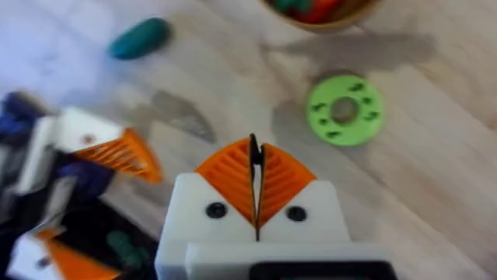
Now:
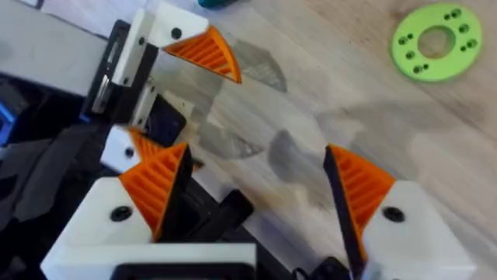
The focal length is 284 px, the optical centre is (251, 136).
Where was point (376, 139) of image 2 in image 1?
hidden
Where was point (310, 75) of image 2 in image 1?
[235, 129]
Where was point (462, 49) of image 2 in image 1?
[366, 119]
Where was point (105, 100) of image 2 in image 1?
[11, 209]
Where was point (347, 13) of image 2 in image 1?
[267, 73]
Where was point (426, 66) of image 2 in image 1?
[337, 133]
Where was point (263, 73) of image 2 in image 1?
[190, 125]
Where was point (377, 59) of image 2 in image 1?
[296, 118]
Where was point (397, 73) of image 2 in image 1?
[313, 132]
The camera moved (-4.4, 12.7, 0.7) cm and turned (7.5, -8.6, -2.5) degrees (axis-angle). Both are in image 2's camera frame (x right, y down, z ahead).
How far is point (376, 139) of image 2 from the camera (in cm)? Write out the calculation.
Same point in image 1: hidden, so can't triangulate
Depth by eye ≈ 37.3 cm
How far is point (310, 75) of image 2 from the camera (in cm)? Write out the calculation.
Same point in image 1: (235, 129)
Lens distortion: small
Without the rotation = (235, 129) rotated by (-7.5, 8.6, 2.5) degrees = (277, 167)
Disparity in y = 167 - 75 = 92 px
Pixels from centre = 167 - 136 = 31 px
Depth = (focal length · move down - pixels from centre · move ahead) / disparity = (284 · 12.7 - 31 · 0.7) / 92 = (3606.8 - 21.7) / 92 = 3585.1 / 92 = 39.0 cm
